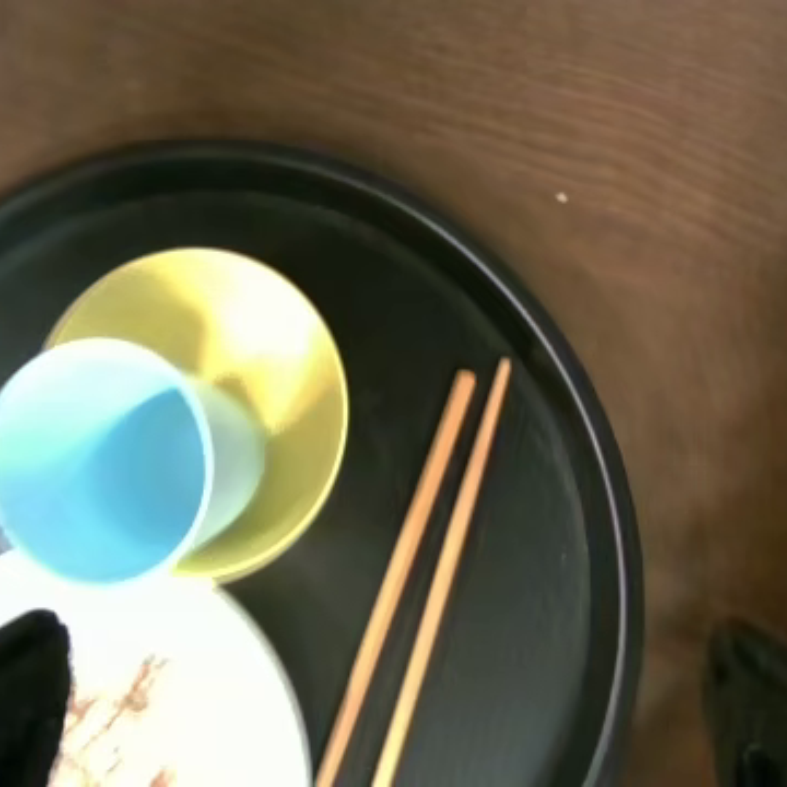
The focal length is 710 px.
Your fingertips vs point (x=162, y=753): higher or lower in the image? Higher
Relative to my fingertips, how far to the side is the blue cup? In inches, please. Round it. left 4
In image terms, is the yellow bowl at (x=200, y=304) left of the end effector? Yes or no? Yes
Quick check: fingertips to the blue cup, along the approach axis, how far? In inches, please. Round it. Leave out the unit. 7
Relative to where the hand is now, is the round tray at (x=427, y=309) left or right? right
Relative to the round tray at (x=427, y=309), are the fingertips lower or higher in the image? Lower
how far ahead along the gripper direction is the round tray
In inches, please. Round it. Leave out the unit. 8
